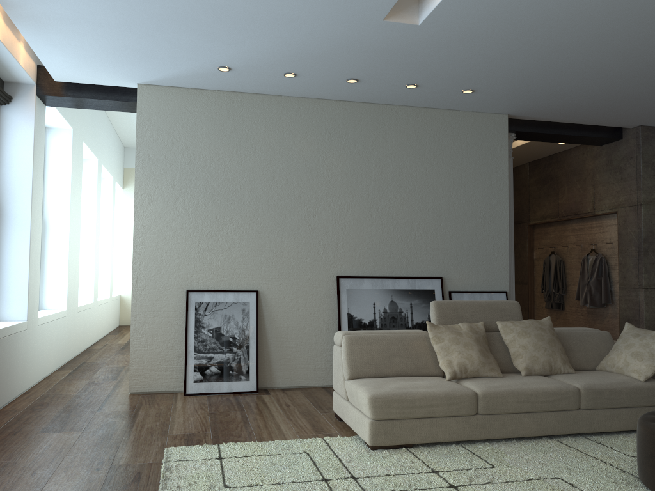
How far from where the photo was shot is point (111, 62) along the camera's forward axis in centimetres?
499

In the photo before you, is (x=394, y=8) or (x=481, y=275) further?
(x=481, y=275)

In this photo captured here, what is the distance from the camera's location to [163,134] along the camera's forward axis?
557 cm

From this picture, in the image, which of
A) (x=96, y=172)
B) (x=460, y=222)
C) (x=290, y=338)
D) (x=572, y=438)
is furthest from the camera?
(x=96, y=172)

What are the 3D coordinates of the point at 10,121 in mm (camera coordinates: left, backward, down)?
(3084, -5520, -1211)

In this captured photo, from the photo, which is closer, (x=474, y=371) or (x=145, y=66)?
(x=474, y=371)

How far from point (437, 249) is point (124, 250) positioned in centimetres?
851

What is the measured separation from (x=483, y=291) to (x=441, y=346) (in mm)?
2195

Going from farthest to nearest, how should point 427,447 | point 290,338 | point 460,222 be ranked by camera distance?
point 460,222 → point 290,338 → point 427,447

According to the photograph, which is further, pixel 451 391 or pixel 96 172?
pixel 96 172

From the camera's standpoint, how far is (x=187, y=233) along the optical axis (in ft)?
18.3

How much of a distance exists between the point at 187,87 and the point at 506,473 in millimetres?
4461

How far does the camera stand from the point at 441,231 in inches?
244

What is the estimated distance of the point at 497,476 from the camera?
3188mm

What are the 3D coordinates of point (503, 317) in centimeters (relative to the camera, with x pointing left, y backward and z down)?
(-145, -467, 59)

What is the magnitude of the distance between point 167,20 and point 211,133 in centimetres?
162

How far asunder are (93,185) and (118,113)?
5.02 ft

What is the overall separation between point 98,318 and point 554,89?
25.7ft

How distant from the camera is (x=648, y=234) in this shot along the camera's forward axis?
6.82 meters

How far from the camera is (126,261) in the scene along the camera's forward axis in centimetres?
1252

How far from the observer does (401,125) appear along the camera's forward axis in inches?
242

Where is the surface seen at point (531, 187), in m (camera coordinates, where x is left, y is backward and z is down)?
(-3.26, -9.07, -0.93)

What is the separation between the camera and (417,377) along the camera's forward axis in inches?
166
